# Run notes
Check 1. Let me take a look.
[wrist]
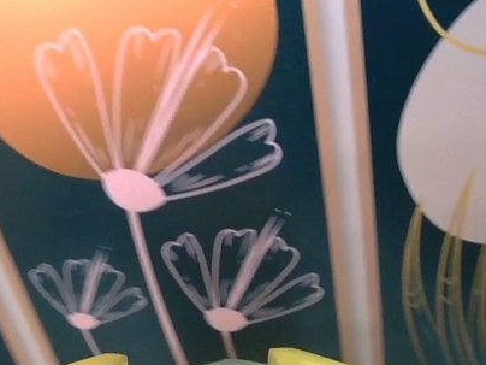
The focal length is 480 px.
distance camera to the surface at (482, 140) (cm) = 44.0
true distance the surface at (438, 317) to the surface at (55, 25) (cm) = 46.4
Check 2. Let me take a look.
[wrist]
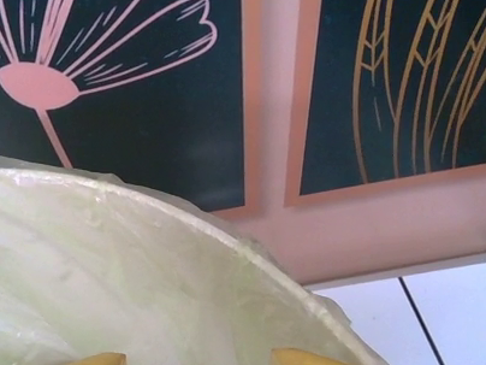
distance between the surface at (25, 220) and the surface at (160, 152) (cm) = 16.1
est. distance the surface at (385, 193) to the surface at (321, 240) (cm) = 6.8
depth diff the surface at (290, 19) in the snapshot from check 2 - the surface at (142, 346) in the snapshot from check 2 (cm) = 8.4
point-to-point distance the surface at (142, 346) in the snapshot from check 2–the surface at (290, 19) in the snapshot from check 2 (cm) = 18.3
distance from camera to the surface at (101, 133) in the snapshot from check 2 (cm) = 28.6
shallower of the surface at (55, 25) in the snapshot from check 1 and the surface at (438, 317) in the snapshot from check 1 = surface at (55, 25) in the snapshot from check 1
